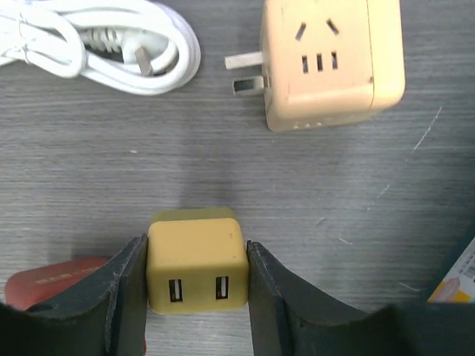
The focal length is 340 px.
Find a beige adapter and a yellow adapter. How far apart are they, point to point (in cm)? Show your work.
Beige adapter: at (331, 56), depth ≈ 14.7 cm
Yellow adapter: at (197, 265), depth ≈ 13.0 cm
Gap in the image plane ≈ 10.5 cm
Depth gap = 14.7 - 13.0 = 1.7 cm
Distance = √(gap in the image plane² + depth gap²) = √(10.5² + 1.7²) = 10.6 cm
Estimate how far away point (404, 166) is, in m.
0.202
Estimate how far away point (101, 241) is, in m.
0.224
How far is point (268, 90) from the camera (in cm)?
16.9
